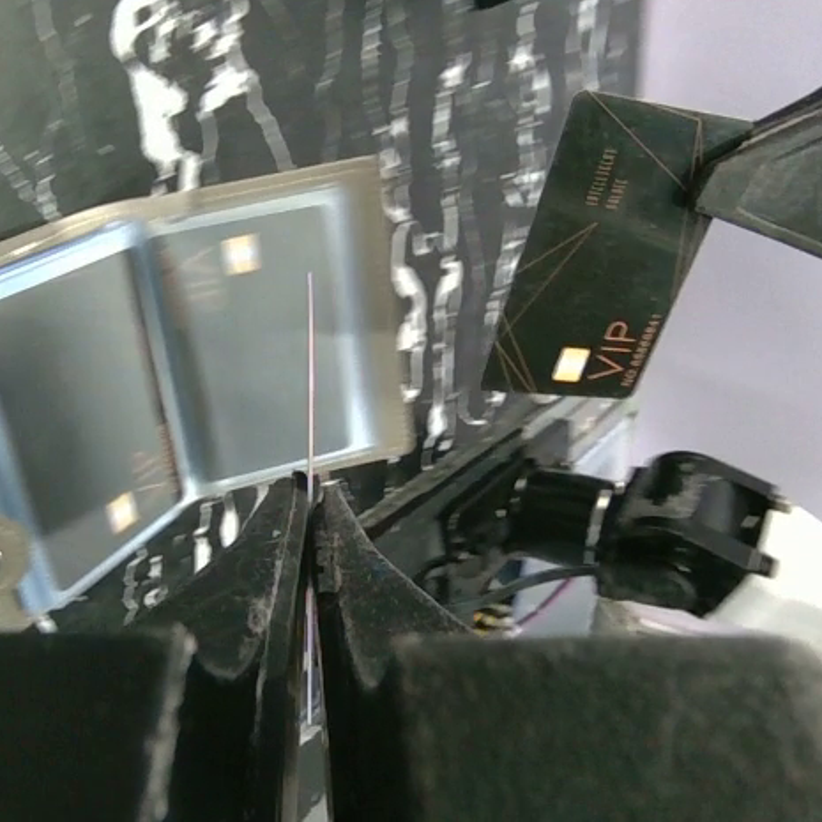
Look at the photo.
1. Find the distance between the black credit card at pixel (616, 230) and the camera. In inches, please. Number only.
8.1
2. The length of the black credit card at pixel (616, 230) is what (inches)? Number only.
3.3
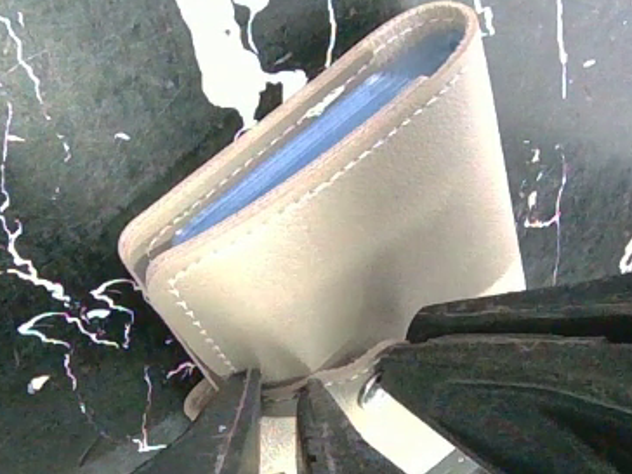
3. Find the distance between the card holder and the camera. In inches, please. Number only.
5.1
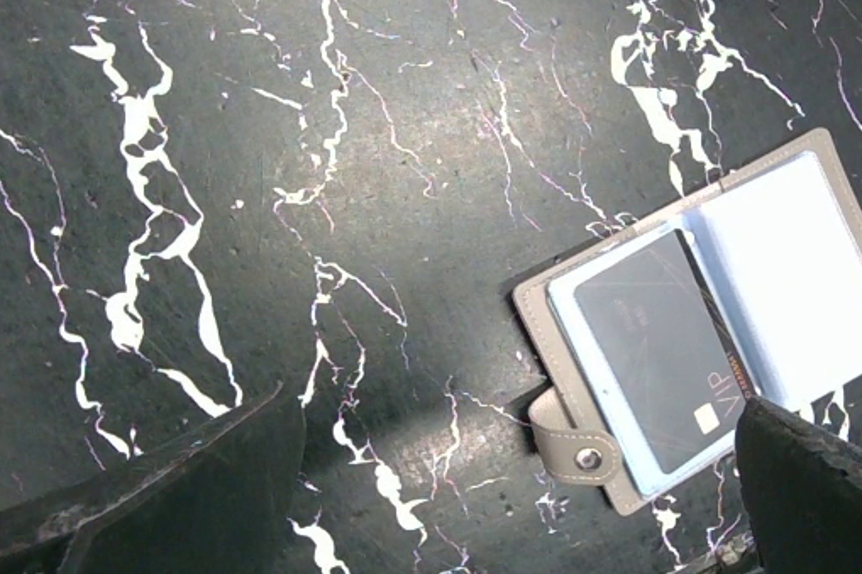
4. Find the distance between the black credit card and the camera. In inches, please. Number only.
11.4
